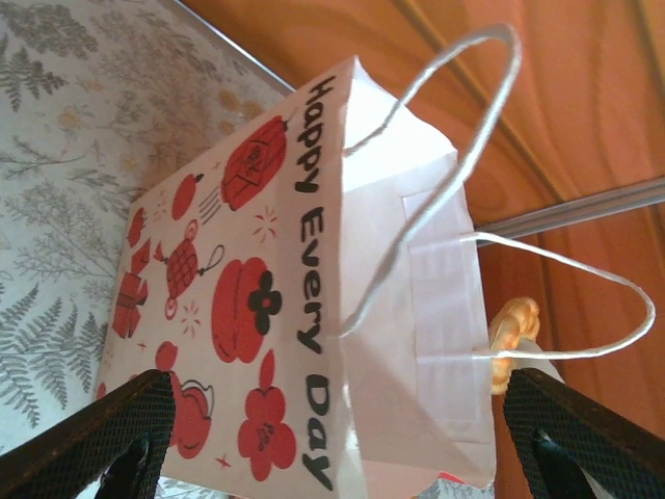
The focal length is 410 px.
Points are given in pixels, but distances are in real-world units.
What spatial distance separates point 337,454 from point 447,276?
0.153 metres

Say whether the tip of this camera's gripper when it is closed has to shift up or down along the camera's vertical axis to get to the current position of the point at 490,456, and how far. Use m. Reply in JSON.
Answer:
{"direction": "down", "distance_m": 0.082}

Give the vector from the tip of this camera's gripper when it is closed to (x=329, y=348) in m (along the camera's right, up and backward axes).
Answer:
(-0.003, -0.005, -0.059)

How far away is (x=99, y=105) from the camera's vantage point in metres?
0.371

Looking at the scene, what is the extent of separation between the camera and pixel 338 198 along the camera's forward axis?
168 mm

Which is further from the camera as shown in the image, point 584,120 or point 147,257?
point 584,120

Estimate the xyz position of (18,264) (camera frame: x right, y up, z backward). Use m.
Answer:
(-0.235, -0.012, -0.299)

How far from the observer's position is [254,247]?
0.209 meters

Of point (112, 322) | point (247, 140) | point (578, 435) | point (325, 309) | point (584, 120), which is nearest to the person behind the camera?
point (578, 435)

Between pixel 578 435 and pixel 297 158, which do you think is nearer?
pixel 578 435

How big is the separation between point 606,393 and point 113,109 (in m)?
0.850

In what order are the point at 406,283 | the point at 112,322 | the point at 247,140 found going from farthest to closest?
1. the point at 112,322
2. the point at 406,283
3. the point at 247,140

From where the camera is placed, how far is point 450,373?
254 millimetres

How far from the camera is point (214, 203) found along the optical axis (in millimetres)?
250

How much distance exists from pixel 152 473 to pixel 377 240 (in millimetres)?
239

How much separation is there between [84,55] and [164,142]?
0.101 m

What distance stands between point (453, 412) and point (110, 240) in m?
0.307

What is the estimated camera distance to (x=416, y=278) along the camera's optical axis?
0.284 meters

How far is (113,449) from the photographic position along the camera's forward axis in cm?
7.1

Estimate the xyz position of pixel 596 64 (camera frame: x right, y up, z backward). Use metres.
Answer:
(0.356, 0.247, -0.542)

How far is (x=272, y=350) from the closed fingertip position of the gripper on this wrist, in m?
0.091

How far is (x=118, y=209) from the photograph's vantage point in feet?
1.191

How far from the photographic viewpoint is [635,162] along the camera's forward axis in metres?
0.707

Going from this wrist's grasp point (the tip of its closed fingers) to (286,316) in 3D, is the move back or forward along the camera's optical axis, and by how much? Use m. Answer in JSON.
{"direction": "forward", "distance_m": 0.083}

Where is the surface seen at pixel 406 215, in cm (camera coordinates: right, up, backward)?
(5.3, 2.4, -29.5)

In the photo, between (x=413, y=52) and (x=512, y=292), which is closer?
(x=413, y=52)

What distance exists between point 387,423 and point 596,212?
0.766 metres
